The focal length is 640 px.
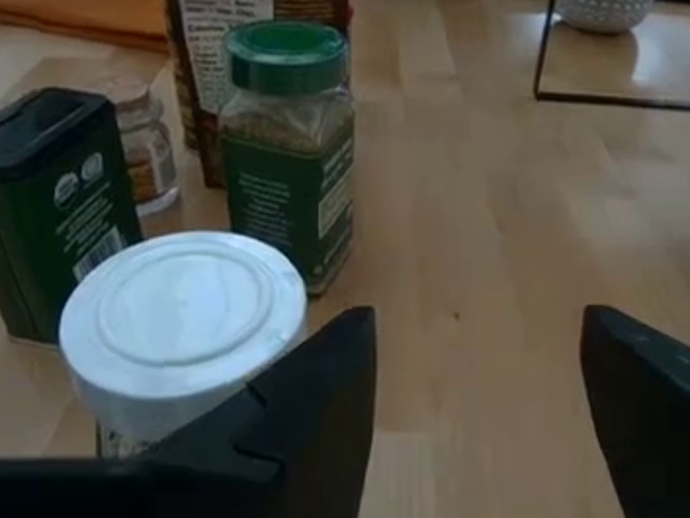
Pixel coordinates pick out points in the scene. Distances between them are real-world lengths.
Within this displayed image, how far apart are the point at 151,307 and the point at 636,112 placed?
414mm

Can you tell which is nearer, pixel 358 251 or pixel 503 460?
pixel 503 460

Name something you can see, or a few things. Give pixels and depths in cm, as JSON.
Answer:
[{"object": "squarish dark tin", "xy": [43, 206], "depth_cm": 22.9}, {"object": "green screw cap", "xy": [286, 59], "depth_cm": 22.4}, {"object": "white-lidded jar", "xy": [178, 341], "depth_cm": 11.8}]

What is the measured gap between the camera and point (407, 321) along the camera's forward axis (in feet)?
0.892

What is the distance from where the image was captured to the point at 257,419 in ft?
0.223

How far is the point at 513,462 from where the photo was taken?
21.9 centimetres

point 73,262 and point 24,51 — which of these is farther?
point 24,51

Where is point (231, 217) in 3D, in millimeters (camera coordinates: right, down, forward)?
(-47, -18, 278)

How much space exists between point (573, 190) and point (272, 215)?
0.611ft

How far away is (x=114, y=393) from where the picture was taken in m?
0.111

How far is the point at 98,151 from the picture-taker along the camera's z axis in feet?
0.817

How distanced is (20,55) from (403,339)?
38.3 cm

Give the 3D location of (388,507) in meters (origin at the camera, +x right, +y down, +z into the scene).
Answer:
(0.015, 0.080, 0.208)

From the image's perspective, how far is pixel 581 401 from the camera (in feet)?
0.781

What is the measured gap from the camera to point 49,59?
0.475 metres

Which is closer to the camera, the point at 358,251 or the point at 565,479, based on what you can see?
the point at 565,479

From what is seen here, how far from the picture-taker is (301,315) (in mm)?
125

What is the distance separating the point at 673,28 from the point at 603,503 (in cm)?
54.7
